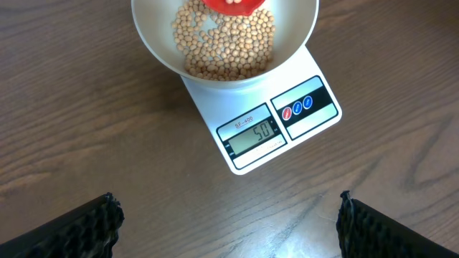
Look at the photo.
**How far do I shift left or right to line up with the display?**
0.034 m right

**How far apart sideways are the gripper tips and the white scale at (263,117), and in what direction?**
0.037 m right

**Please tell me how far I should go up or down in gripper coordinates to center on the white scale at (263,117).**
0.036 m down

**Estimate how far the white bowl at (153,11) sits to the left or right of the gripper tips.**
0.075 m left

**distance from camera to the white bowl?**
approx. 0.223 m

